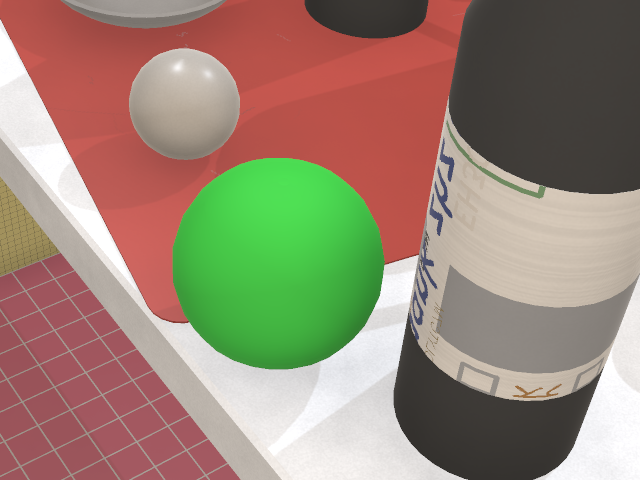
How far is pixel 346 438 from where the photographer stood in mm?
337

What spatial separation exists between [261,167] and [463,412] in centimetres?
9.4

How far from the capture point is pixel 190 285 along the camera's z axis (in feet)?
1.05

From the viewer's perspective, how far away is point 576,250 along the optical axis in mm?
263

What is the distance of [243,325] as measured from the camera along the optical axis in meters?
0.32

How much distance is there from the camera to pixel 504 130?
0.816 feet

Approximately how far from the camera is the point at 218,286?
1.030ft

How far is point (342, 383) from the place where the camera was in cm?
35.3

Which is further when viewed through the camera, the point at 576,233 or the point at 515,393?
the point at 515,393

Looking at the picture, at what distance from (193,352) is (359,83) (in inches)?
6.77

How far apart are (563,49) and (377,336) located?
0.16 metres

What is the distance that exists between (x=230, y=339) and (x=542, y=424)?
0.308 feet

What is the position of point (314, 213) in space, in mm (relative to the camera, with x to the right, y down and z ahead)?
(-2, -8, 315)

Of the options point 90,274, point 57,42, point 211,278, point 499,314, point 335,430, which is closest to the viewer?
point 499,314

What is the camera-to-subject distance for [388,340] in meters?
0.37

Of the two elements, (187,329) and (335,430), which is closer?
(335,430)

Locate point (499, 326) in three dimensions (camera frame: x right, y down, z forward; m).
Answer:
(0.047, 0.023, 0.284)
